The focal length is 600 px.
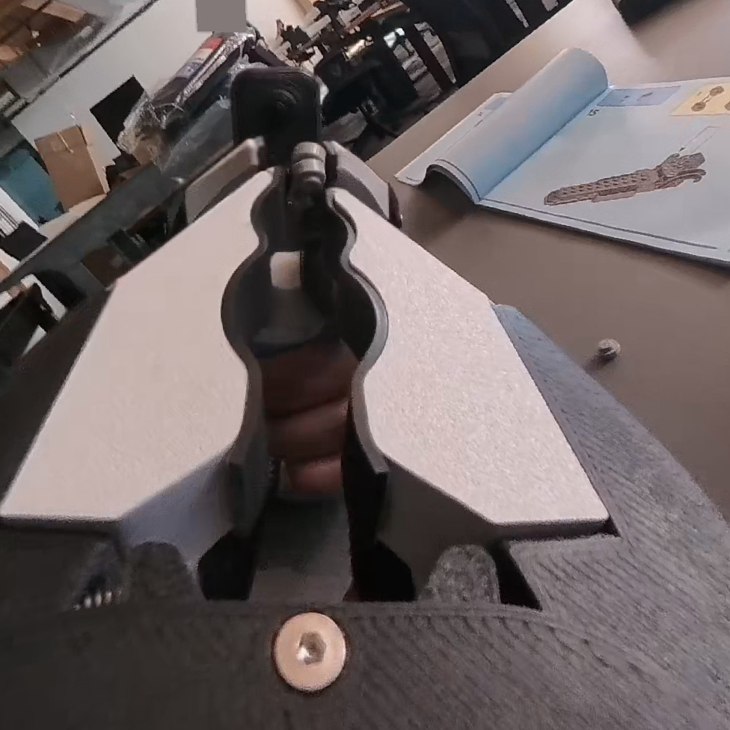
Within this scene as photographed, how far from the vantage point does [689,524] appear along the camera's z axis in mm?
74

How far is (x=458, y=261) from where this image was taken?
1.210 feet

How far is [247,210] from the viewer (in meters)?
0.111

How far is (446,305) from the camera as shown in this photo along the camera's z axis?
0.316 ft

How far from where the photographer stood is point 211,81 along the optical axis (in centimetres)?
160.6

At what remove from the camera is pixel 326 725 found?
0.054 m

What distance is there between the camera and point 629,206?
0.299 meters
